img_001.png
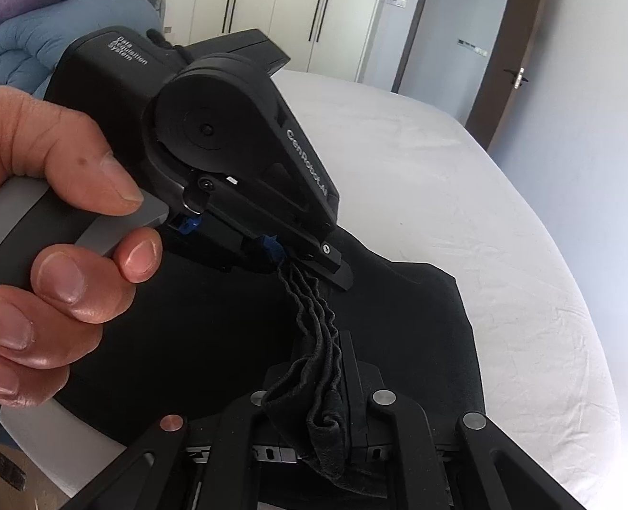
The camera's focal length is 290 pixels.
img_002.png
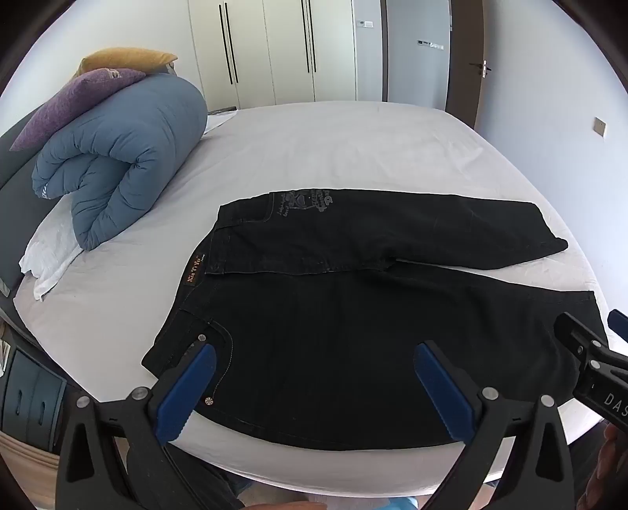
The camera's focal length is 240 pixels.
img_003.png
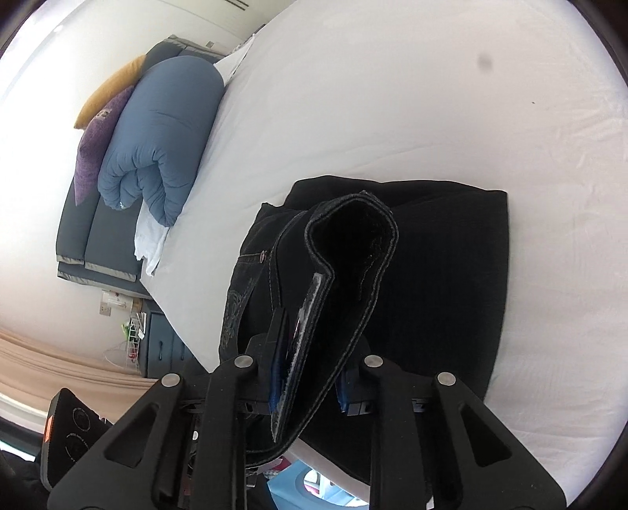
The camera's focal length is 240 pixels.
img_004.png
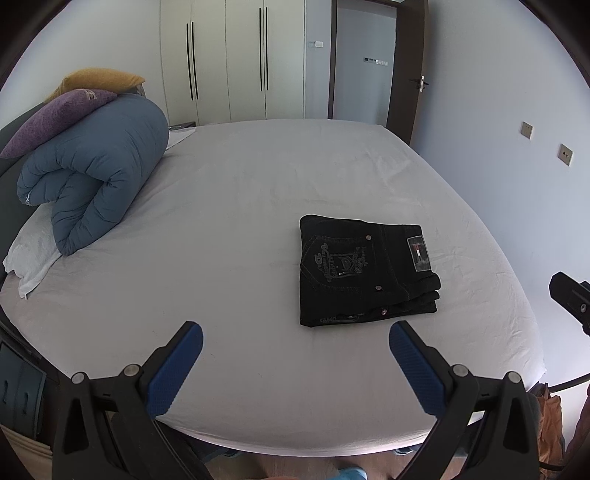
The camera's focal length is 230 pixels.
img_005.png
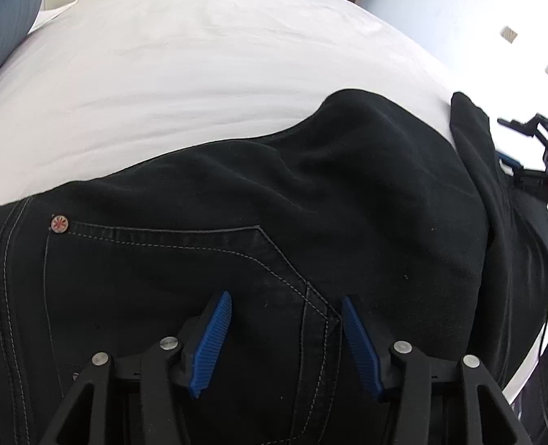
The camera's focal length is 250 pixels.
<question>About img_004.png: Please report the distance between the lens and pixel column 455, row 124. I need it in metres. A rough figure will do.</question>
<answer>1.4 m.</answer>
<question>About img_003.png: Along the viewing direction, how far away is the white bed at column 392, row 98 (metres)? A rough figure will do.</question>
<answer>About 0.3 m.</answer>
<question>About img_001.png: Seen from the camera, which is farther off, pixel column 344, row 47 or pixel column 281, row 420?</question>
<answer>That would be pixel column 344, row 47.</answer>
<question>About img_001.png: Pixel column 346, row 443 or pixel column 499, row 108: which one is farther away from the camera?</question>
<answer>Pixel column 499, row 108 is the more distant one.</answer>
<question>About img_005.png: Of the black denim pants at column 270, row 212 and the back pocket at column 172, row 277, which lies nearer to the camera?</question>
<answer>Looks like the back pocket.</answer>
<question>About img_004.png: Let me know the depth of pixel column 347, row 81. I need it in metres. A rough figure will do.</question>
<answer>I'd say 2.6 m.</answer>
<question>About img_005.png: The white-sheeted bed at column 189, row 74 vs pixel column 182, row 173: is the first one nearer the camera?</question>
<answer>No.</answer>
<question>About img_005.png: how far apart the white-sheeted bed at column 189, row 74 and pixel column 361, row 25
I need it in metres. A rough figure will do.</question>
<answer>I get 0.6 m.</answer>
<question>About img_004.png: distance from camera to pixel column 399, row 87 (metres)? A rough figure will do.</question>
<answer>I'd say 2.1 m.</answer>
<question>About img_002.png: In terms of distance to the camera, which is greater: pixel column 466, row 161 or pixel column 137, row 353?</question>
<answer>I think pixel column 466, row 161.</answer>
